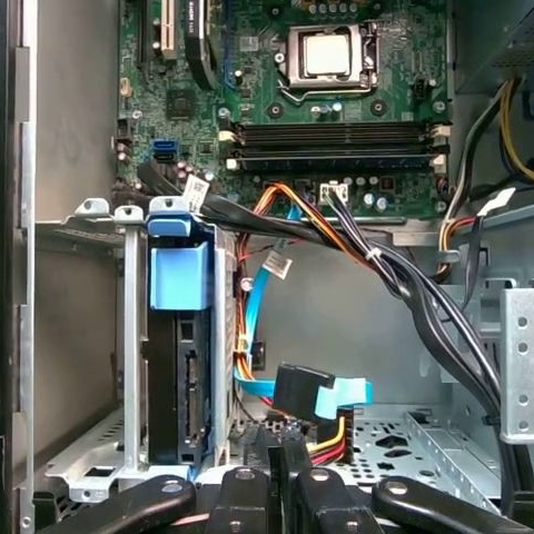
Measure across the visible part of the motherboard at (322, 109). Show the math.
True size ≈ 24.3 cm
Endpoints: (119, 109), (448, 109)
Apparent size = 448 − 119 = 329 px
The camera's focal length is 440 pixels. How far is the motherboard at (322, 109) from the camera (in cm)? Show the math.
Depth = focal length × true size ÷ apparent size = 440 × 24.3 ÷ 329 = 32.5 cm
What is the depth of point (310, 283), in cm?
33.9
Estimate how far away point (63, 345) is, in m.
0.255
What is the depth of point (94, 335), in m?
0.297
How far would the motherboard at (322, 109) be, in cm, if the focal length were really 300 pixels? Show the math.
Depth = focal length × true size ÷ apparent size = 300 × 24.3 ÷ 329 = 22.2 cm
